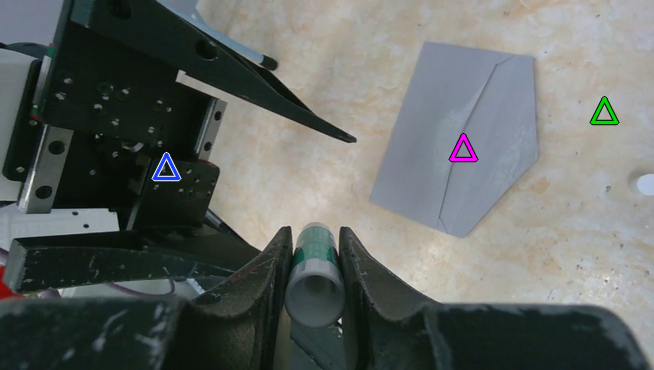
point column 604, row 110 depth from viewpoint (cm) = 33.5
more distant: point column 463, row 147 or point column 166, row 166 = point column 463, row 147
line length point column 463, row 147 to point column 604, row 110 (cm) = 13.8
